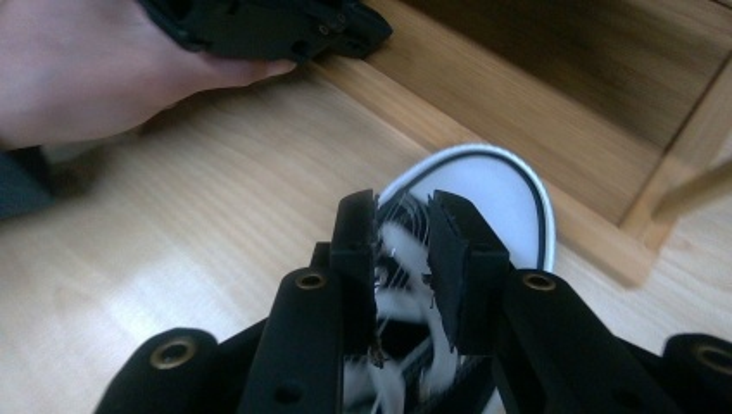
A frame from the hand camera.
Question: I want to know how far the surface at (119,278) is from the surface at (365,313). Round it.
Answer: Just about 7 in.

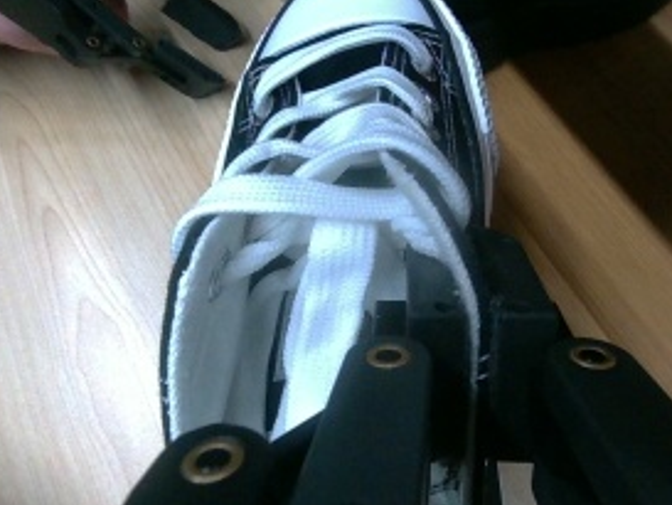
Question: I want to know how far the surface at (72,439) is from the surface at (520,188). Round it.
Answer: Just about 10 in.

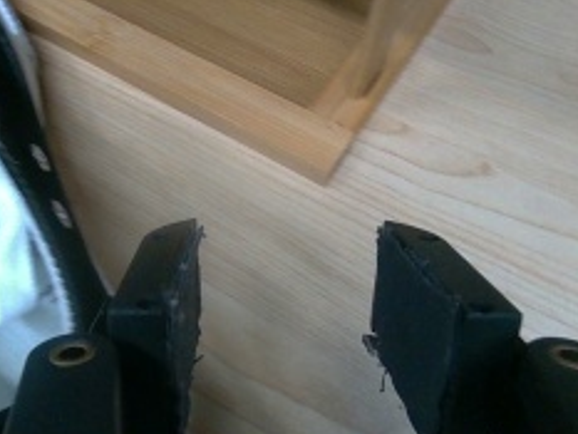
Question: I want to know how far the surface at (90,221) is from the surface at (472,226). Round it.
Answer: Just about 5 in.

